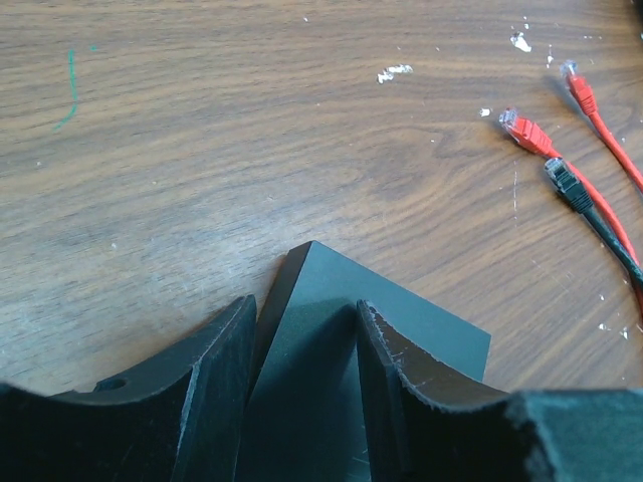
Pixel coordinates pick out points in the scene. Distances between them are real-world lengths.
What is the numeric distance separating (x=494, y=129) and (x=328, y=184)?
0.13m

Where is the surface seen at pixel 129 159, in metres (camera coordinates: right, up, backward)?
(-0.078, 0.033, -0.153)

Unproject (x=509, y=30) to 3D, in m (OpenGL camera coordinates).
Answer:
(0.130, 0.153, -0.277)

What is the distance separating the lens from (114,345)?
0.14 m

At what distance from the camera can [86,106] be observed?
0.492ft

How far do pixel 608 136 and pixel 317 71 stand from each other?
0.788 ft

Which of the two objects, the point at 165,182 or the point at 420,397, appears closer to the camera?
the point at 420,397

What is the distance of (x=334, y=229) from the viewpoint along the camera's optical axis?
185 millimetres

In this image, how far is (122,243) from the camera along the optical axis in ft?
0.48

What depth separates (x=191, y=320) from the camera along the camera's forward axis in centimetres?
15.1

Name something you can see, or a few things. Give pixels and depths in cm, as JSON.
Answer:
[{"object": "switch", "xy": [322, 341], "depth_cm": 14.5}, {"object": "black plug", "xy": [563, 181], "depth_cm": 25.6}]

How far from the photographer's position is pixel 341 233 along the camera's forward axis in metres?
0.19

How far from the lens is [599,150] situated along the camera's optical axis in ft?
0.97

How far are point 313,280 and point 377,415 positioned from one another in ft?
0.19

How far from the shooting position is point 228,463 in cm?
10.9

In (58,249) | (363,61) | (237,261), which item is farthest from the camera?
(363,61)

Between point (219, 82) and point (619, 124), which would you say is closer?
point (219, 82)

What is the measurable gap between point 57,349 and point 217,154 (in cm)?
9.4
